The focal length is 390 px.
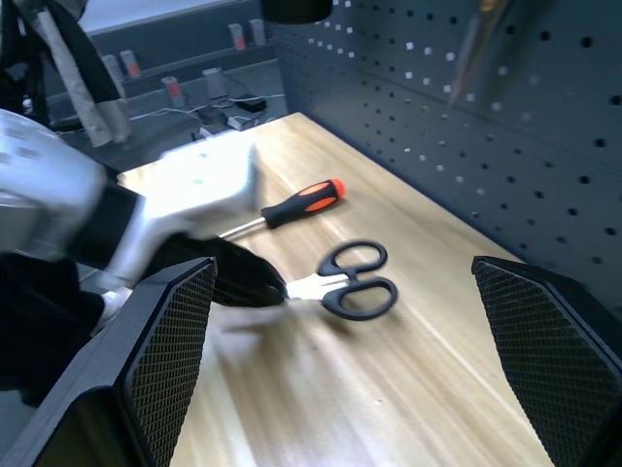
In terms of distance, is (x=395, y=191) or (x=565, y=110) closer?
(x=565, y=110)

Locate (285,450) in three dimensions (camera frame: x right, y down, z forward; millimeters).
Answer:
(-14, 131, 228)

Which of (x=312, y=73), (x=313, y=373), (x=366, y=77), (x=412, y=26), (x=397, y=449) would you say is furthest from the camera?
(x=312, y=73)

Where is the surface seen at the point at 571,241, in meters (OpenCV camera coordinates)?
(0.183, 0.006, 0.263)

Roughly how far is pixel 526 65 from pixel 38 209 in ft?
0.96

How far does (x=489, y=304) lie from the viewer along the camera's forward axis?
0.10m

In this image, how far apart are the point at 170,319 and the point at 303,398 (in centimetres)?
20.0

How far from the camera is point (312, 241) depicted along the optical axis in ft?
1.20

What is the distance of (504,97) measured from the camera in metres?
0.27

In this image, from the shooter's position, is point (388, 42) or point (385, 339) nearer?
point (385, 339)

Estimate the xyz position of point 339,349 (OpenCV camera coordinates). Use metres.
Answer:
(0.023, 0.083, 0.273)

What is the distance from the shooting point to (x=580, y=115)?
22.5 centimetres

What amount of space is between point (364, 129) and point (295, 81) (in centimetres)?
18.7

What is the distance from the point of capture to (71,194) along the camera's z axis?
0.635 feet

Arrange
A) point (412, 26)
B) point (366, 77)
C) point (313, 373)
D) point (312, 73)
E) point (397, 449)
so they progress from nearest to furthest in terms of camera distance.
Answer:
1. point (397, 449)
2. point (313, 373)
3. point (412, 26)
4. point (366, 77)
5. point (312, 73)

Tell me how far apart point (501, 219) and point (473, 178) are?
0.04 metres

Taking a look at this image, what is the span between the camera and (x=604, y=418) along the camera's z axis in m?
0.06

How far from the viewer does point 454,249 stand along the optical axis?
1.078 feet

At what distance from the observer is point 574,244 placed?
0.26 m

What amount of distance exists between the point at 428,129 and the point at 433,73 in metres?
0.05

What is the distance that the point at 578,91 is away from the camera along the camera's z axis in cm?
22.1

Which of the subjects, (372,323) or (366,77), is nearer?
(372,323)

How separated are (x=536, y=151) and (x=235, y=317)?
254 millimetres
